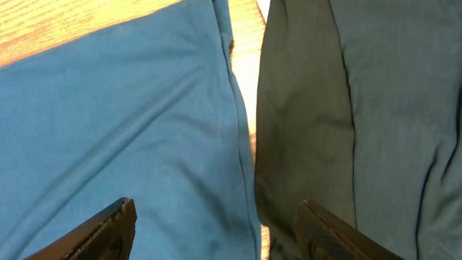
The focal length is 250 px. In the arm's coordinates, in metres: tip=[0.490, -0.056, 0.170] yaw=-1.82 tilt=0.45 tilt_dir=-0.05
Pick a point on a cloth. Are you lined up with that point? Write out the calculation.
Cloth: at (304, 126)
Going straight down, the gripper lands at: (230, 155)
Error right in the picture ~ 0.075 m
Error up in the picture ~ 0.033 m
Picture right, in the arm's axes = (cos(yaw), sin(yaw)) = (cos(-1.82), sin(-1.82)) = (-0.247, -0.969)
Picture up, in the arm's axes = (-sin(yaw), cos(yaw)) = (0.969, -0.247)
Move = error right * picture right + error up * picture up = 0.075 * (-0.247, -0.969) + 0.033 * (0.969, -0.247) = (0.013, -0.081) m
New position = tip + move = (0.490, -0.056) + (0.013, -0.081) = (0.503, -0.137) m
Distance to move = sqrt(0.013**2 + (-0.081)**2) = 0.082 m
Lined up (within 0.02 m)? 0.082 >= 0.02, so no
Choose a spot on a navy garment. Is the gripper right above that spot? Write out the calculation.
Navy garment: at (108, 118)
Going straight down, the gripper lands at: (230, 155)
Error right in the picture ~ -0.142 m
Error up in the picture ~ 0.040 m
Picture right, in the arm's axes = (cos(yaw), sin(yaw)) = (cos(-1.82), sin(-1.82)) = (-0.247, -0.969)
Picture up, in the arm's axes = (-sin(yaw), cos(yaw)) = (0.969, -0.247)
Move = error right * picture right + error up * picture up = -0.142 * (-0.247, -0.969) + 0.040 * (0.969, -0.247) = (0.074, 0.128) m
New position = tip + move = (0.490, -0.056) + (0.074, 0.128) = (0.564, 0.072) m
Distance to move = sqrt(0.074**2 + 0.128**2) = 0.148 m
Lined up (within 0.02 m)? 0.148 >= 0.02, so no
